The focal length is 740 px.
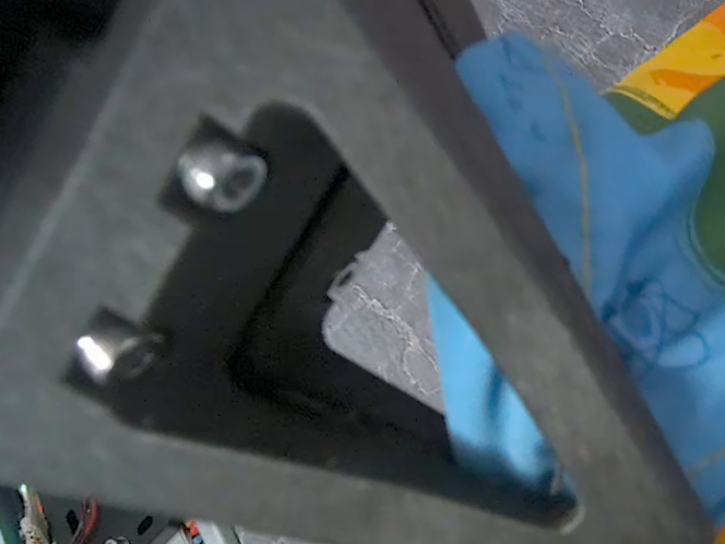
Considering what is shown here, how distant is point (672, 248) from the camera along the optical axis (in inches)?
3.65

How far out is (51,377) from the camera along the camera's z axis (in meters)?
0.088

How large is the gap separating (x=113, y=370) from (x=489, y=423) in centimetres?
3.8

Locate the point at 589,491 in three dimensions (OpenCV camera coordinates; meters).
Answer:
(0.023, 0.022, 0.074)

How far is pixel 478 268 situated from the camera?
0.074 meters

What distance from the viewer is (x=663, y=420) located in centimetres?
8.2

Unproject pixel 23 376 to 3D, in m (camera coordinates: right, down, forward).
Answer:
(-0.030, 0.010, 0.088)

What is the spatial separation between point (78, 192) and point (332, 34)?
0.089 ft

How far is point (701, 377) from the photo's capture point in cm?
8.3

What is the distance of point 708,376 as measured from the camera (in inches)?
3.25

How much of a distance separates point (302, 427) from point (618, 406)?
38mm

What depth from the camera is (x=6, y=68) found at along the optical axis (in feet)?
0.282

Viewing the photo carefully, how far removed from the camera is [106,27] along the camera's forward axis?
8.2 cm

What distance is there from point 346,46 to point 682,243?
50mm

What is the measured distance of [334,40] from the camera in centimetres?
7.5

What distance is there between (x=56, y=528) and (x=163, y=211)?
44.8cm

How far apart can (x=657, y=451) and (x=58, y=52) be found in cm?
6.8

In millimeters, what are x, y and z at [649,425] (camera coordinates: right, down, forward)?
(30, 16, 75)
